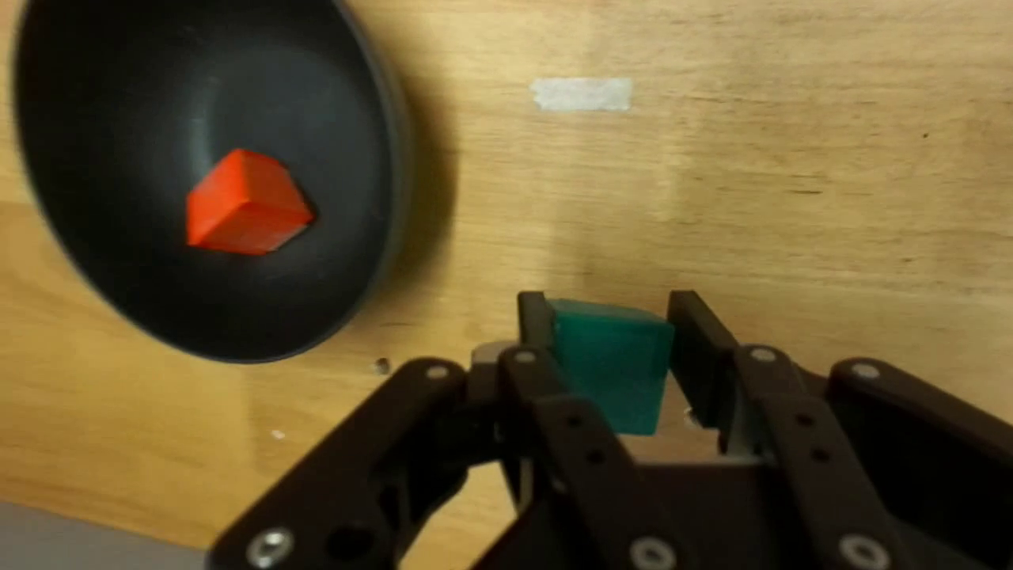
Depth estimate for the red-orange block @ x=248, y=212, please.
0.249 metres

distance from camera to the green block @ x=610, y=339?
0.155 metres

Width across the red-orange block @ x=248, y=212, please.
0.053 metres

